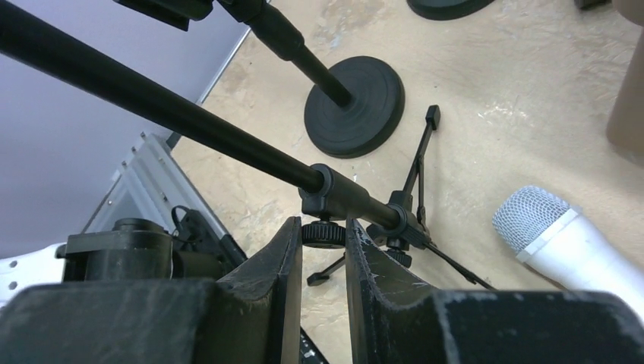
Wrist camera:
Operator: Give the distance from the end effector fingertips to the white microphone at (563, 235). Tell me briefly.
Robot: My estimate: 145 millimetres.
